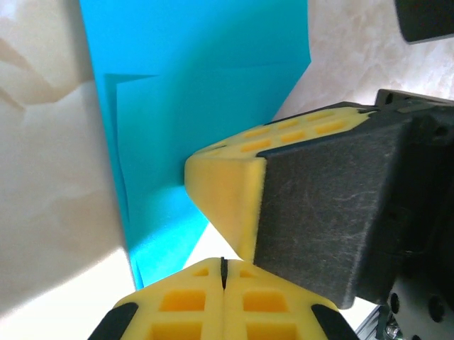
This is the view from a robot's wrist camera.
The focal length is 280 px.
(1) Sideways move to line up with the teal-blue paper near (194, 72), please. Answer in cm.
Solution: left by 1.1
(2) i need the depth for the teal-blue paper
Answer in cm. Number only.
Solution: 10.2
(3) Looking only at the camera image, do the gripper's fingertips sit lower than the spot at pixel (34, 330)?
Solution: no
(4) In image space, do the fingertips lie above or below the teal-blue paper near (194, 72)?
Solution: below
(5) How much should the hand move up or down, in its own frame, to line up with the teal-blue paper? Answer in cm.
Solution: up by 6.0
